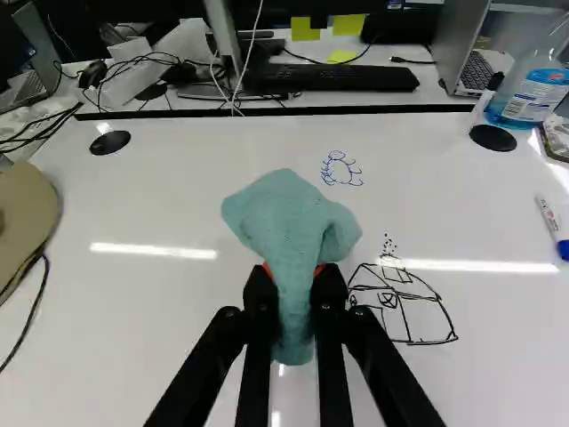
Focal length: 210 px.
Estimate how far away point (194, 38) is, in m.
0.576
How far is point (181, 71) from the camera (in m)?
0.572
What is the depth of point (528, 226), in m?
0.311
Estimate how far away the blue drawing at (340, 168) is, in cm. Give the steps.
Actual size ≈ 6.6 cm
Endpoints: (323, 168), (358, 168)
Size in the image = 358 - 323 = 35 px
Depth = focal length * actual size / size in the image = 210 * 6.6 / 35 = 39.6 cm
